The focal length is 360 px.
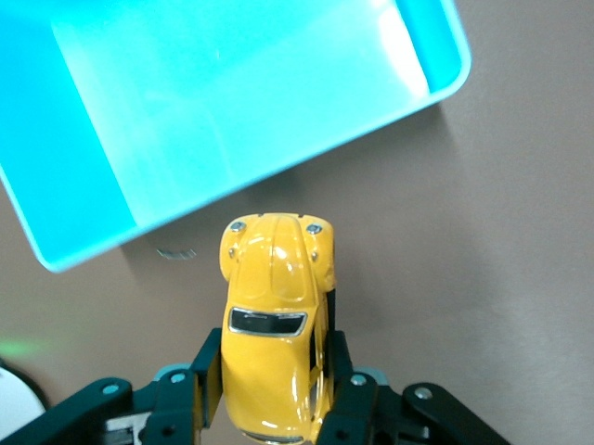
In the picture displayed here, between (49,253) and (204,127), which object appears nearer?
(49,253)

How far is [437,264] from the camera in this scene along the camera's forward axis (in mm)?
292

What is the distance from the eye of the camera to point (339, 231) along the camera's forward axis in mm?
309

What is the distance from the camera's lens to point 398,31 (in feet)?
0.870

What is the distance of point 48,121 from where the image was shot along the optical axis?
0.315 meters

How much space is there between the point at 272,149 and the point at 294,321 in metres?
0.204

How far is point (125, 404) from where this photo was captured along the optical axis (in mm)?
106

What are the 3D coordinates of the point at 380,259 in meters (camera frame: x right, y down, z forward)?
(0.068, 0.028, 0.304)

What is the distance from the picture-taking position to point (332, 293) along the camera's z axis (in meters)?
0.162

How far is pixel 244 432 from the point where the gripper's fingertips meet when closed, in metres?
0.032

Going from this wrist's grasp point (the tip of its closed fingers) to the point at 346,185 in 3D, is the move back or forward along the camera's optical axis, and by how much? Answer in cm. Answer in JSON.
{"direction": "forward", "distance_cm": 13.5}

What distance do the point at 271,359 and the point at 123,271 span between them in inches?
12.24

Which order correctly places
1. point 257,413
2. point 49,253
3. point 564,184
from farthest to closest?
1. point 49,253
2. point 564,184
3. point 257,413

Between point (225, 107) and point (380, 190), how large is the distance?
0.153 meters

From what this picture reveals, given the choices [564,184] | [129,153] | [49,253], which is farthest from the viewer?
[129,153]

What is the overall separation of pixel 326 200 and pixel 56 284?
34.1 cm

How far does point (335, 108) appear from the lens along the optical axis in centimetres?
28.9

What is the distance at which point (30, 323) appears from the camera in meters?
0.446

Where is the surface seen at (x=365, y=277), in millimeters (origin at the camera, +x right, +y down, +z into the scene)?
(56, 44, 312)

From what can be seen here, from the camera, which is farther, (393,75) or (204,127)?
(204,127)

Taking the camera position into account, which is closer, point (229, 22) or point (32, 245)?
point (32, 245)

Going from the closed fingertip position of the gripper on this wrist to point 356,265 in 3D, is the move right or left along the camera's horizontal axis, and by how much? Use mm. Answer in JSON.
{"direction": "right", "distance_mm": 60}

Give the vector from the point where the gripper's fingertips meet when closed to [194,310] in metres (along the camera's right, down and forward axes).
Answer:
(-0.098, 0.024, 0.206)

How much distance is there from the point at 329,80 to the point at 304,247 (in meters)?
0.192

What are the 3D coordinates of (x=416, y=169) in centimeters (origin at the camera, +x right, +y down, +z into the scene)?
(9.1, -4.5, 28.1)

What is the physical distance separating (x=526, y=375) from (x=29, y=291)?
0.536m

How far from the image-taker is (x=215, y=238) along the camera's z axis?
344 millimetres
